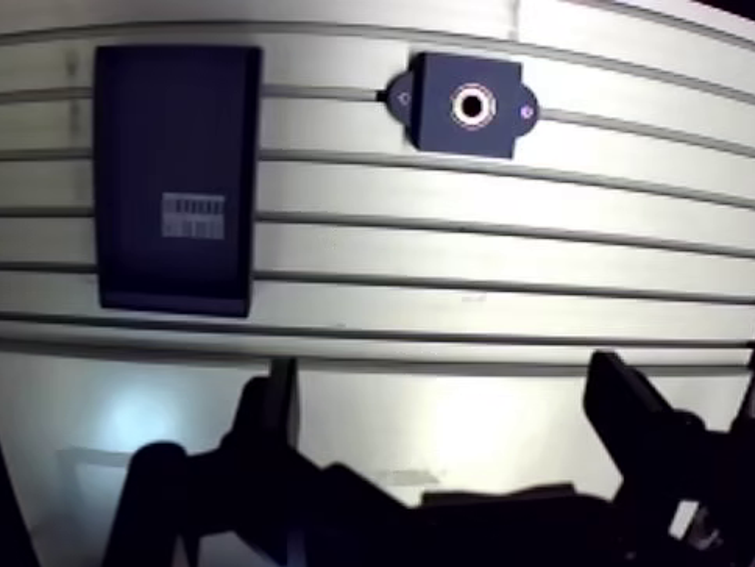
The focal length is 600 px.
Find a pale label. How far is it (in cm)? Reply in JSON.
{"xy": [195, 213], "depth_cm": 46.1}
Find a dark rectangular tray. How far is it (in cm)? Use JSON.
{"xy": [173, 124], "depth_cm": 43.3}
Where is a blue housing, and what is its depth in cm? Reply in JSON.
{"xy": [465, 105], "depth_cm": 42.7}
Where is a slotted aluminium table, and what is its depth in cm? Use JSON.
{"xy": [462, 266], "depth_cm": 49.2}
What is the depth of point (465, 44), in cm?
42.8
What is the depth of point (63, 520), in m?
0.585
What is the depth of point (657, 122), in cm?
44.3
